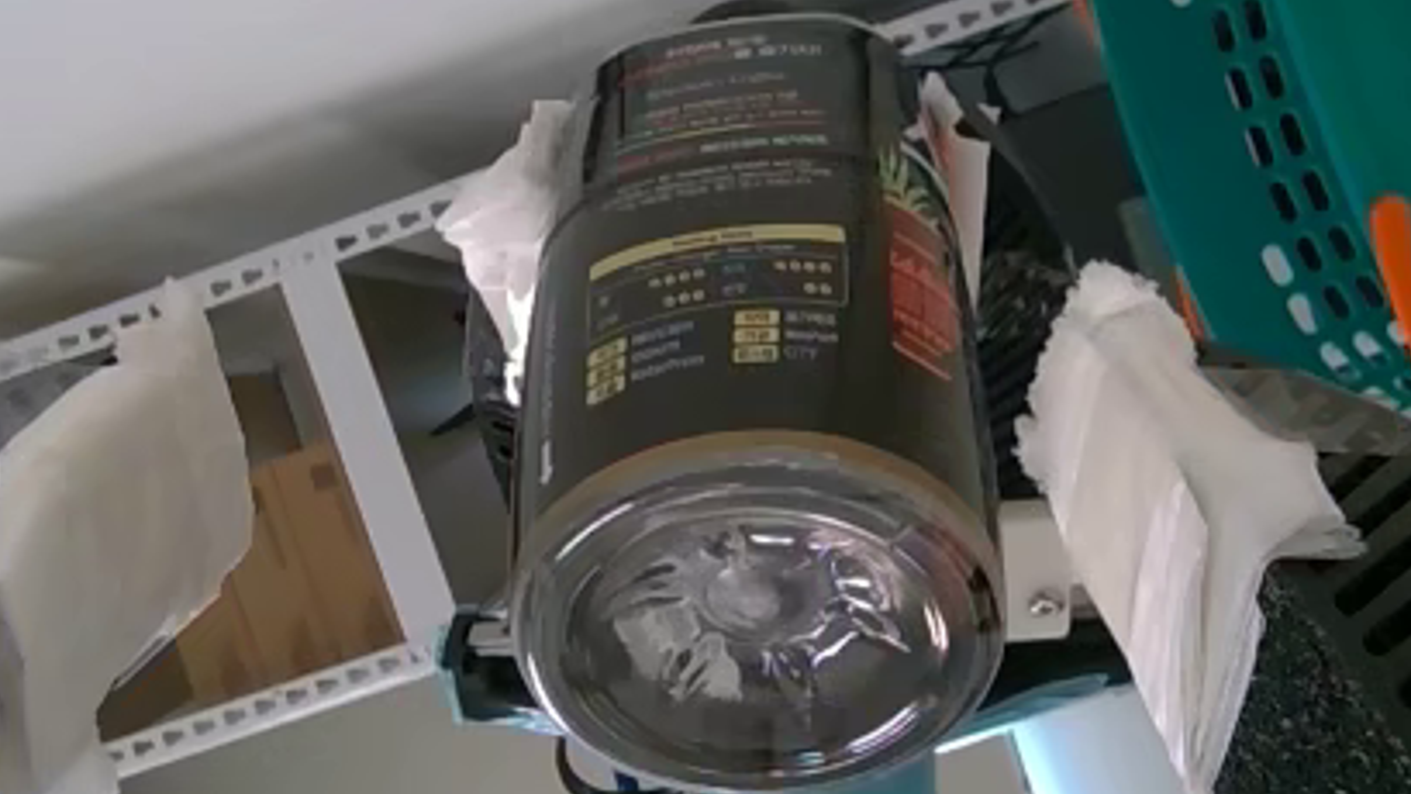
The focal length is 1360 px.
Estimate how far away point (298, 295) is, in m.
1.177
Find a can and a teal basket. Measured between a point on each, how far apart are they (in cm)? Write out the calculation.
Can: pixel (753, 495), depth ≈ 15.5 cm
Teal basket: pixel (1323, 119), depth ≈ 51.6 cm
Offset in the image plane ≈ 25.0 cm
Depth offset = 51.6 - 15.5 = 36.1 cm
Straight-line distance = √(offset in the image plane² + depth offset²) = √(25.0² + 36.1²) = 43.9 cm
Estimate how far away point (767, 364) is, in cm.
16.1
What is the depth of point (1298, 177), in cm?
75.3
